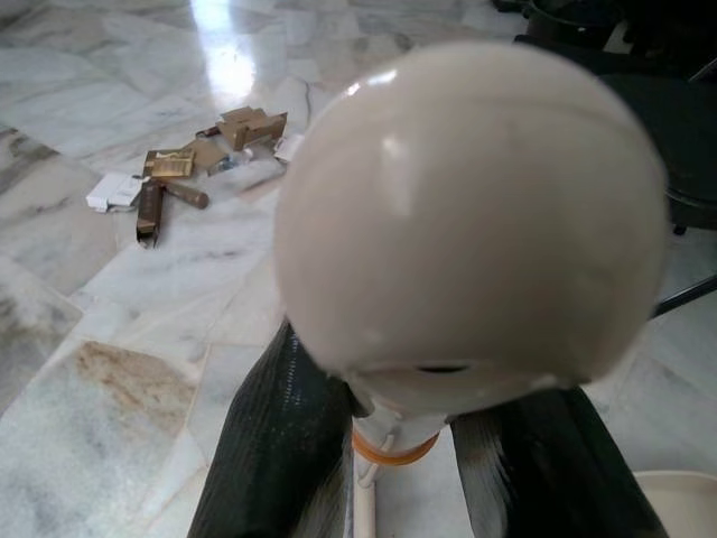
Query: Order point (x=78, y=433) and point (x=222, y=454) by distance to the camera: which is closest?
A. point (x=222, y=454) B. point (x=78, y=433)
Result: A
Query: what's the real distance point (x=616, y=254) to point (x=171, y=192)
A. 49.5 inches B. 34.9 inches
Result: A
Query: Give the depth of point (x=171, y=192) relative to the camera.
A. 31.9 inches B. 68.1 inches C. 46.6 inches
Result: C
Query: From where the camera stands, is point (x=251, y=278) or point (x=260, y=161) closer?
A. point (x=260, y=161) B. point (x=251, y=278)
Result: B
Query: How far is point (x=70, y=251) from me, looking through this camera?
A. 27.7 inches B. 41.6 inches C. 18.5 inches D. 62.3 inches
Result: B
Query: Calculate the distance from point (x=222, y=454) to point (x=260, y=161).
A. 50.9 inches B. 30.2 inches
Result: A
